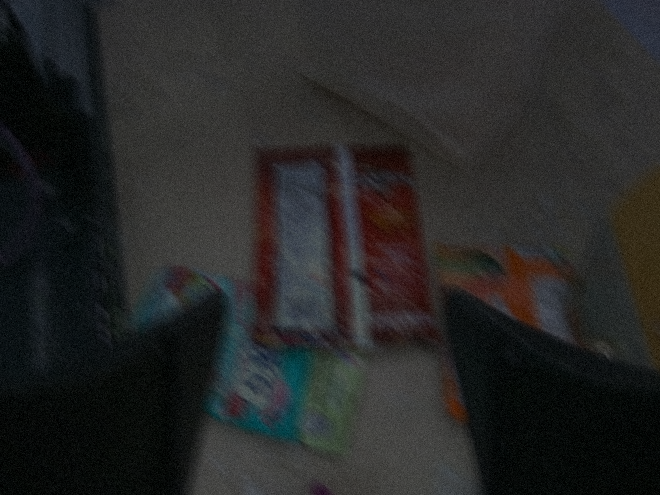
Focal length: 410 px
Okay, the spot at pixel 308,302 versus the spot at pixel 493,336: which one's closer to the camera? spot at pixel 493,336
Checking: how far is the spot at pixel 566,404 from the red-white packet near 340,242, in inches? 13.6
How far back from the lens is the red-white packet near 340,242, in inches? 16.2
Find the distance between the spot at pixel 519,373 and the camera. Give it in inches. 3.5
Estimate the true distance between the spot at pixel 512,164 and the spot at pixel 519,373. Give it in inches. 17.0
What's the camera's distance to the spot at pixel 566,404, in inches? 2.8
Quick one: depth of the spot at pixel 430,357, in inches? 15.0
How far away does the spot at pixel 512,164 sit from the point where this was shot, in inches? 18.3
